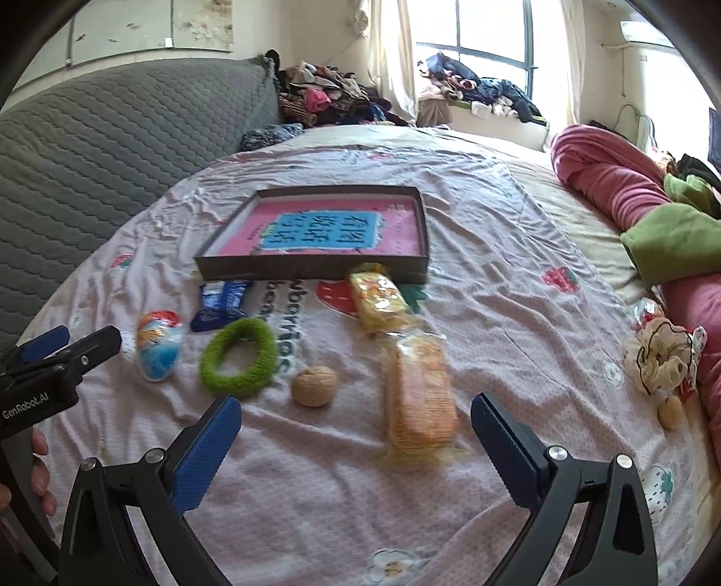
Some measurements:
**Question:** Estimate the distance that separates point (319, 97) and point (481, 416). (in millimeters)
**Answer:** 1898 millimeters.

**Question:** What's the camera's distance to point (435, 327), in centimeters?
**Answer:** 25.4 centimeters.

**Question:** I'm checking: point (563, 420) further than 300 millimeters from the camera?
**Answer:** Nope.

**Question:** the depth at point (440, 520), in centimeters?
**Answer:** 13.1 centimeters.

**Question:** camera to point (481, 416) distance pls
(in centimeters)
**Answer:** 10.0 centimeters.

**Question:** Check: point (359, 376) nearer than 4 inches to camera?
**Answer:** Nope.

